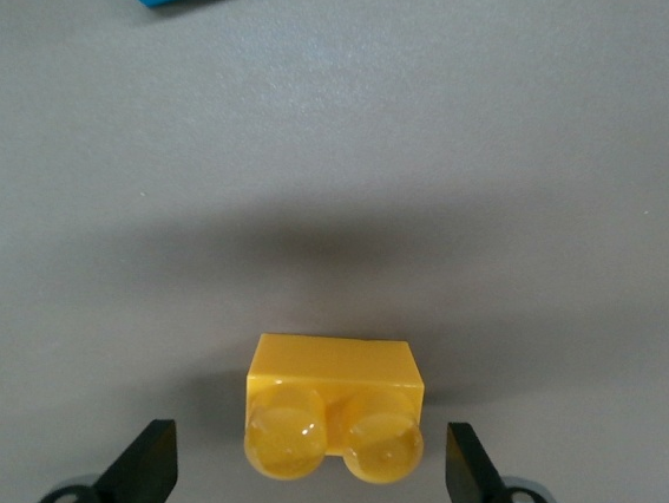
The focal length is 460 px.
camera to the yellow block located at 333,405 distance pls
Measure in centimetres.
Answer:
16.2
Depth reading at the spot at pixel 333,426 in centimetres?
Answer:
16.1
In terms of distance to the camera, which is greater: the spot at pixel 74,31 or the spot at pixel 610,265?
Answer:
spot at pixel 610,265
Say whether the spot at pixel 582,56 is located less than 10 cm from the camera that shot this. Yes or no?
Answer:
No.
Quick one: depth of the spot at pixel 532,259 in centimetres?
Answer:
18.9
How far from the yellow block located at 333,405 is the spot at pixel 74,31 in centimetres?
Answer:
16.0
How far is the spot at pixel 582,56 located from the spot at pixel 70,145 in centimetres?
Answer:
19.5
